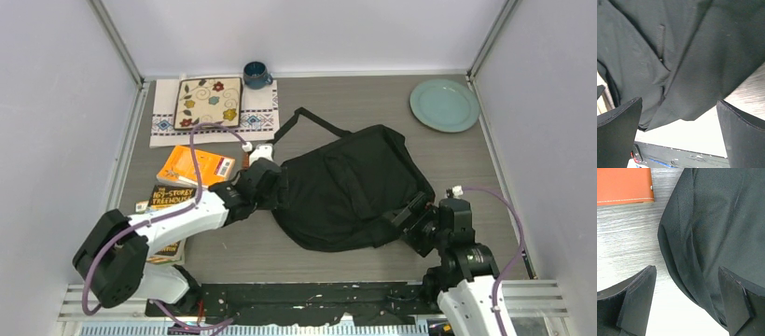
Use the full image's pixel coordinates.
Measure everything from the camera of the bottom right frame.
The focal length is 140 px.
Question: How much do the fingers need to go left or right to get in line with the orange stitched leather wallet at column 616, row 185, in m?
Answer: 0.081 m to the left, roughly.

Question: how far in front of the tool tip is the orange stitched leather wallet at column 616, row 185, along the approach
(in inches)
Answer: Close to 3.2 in.

